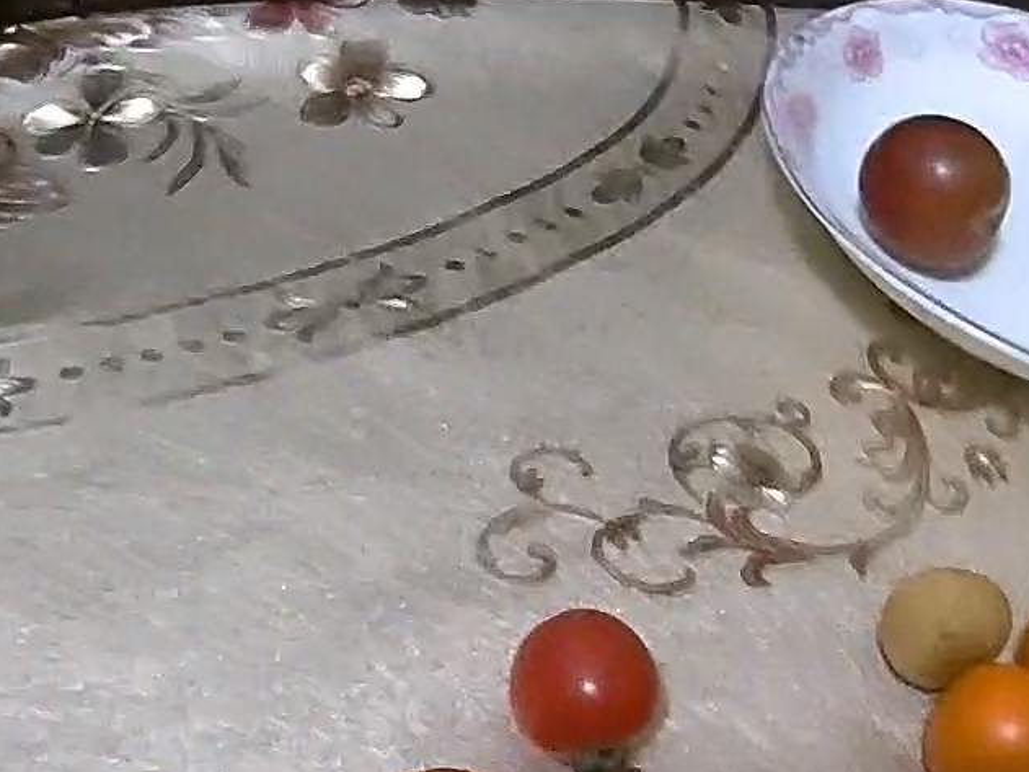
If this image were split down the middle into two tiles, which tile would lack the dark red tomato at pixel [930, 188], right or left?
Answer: left
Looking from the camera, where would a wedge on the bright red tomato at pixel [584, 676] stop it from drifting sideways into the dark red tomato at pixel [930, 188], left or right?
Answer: right
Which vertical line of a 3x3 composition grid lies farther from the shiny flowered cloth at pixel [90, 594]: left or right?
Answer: right
